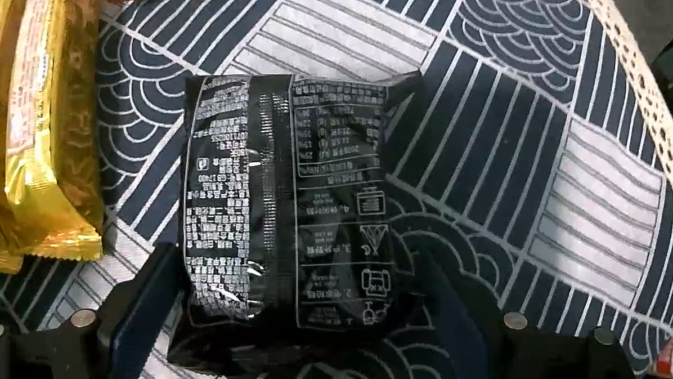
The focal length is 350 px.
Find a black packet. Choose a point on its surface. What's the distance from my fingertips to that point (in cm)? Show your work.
Where the fingertips would meet: pixel (302, 254), depth ≈ 12.9 cm
Black packet: pixel (287, 242), depth ≈ 9.4 cm
Ahead = object depth − fingertip depth = 9.4 − 12.9 = -3.5 cm
Right of the fingertips ≈ -0.4 cm
Down from the fingertips ≈ -1.4 cm
Distance = √(ahead² + right² + down²) = √((-3.5)² + (-0.4)² + (-1.4)²) = 3.8 cm
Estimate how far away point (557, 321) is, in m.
0.103
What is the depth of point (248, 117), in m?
0.107
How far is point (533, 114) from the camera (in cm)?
13.0
